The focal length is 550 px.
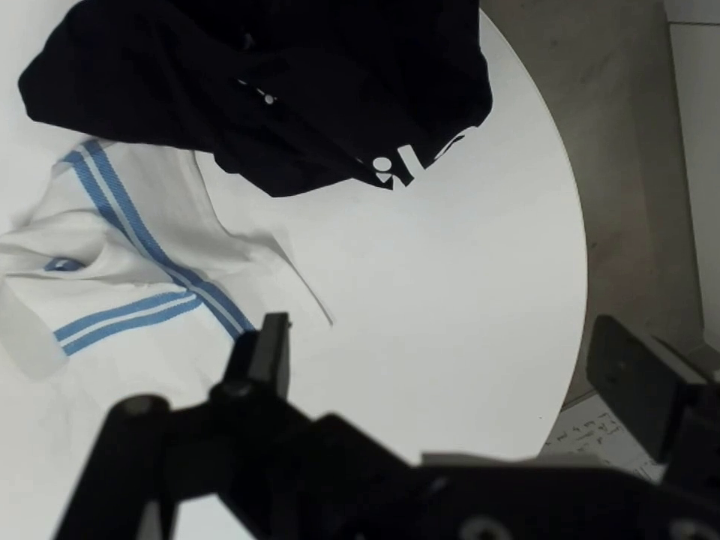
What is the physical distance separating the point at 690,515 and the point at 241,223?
430mm

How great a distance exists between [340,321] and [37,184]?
0.288 meters

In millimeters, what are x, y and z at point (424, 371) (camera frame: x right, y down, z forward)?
(69, 109, 595)

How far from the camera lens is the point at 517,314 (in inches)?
23.33

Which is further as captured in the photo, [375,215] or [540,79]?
[540,79]

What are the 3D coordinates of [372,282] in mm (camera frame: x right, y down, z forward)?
(12, 12, 534)

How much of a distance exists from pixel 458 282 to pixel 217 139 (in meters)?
0.279

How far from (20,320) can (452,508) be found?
1.482 feet

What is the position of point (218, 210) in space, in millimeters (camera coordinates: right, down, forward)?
(-120, -51, 462)

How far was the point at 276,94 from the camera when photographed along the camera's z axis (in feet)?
1.215

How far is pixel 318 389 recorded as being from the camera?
57.0 cm

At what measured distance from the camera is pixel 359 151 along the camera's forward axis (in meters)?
0.355

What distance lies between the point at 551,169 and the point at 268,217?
0.888 ft

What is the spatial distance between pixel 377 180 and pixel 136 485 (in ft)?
1.091

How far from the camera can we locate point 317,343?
1.789ft

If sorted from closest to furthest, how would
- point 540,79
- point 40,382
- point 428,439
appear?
1. point 40,382
2. point 428,439
3. point 540,79

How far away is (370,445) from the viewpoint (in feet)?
0.306

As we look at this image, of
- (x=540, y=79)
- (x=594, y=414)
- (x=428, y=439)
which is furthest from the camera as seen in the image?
(x=594, y=414)

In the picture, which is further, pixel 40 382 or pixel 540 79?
pixel 540 79

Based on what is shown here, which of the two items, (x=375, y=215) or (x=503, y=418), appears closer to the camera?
(x=375, y=215)

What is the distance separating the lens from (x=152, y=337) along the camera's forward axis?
458mm

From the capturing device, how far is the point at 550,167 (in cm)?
52.9

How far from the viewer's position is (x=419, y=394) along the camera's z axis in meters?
0.608
